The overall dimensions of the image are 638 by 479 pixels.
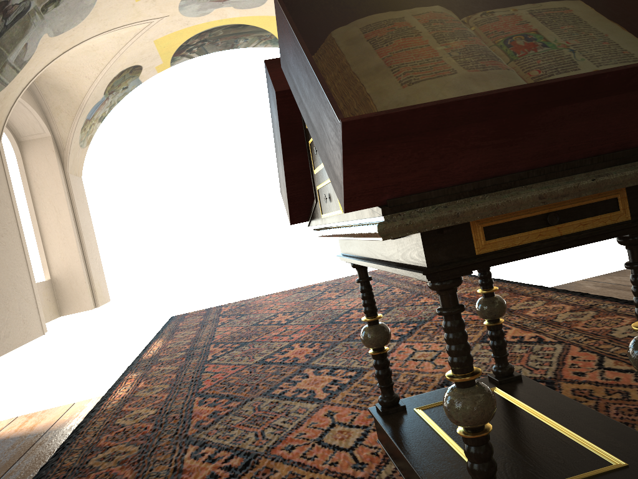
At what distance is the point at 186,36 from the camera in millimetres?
16553

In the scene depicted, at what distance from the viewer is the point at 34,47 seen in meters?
11.7

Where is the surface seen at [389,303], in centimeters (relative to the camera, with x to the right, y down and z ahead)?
(88, 66, 690)

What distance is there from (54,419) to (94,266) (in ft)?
44.2

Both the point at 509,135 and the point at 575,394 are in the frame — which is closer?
the point at 509,135

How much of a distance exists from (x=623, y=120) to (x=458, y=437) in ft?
4.81

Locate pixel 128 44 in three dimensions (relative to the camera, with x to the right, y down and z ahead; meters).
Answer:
(-5.22, -5.63, 15.11)

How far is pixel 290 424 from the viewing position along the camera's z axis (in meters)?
3.42

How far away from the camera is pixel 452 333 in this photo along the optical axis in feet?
5.33

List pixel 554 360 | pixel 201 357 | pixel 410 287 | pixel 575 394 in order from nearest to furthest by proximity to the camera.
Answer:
1. pixel 575 394
2. pixel 554 360
3. pixel 201 357
4. pixel 410 287

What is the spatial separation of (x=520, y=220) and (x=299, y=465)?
6.01 ft

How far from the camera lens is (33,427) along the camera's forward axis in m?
4.70

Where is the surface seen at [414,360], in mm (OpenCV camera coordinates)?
(725, 840, 4215)

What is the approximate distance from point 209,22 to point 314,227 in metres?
15.2

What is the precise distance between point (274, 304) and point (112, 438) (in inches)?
204

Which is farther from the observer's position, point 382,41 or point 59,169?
point 59,169

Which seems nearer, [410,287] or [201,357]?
[201,357]

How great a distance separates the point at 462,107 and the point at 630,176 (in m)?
0.54

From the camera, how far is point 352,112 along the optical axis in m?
1.26

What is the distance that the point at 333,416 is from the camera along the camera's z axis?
340 cm

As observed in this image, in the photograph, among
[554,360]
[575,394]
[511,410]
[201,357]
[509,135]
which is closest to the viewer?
[509,135]

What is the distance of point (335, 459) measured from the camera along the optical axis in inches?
110

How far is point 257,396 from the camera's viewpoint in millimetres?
4157
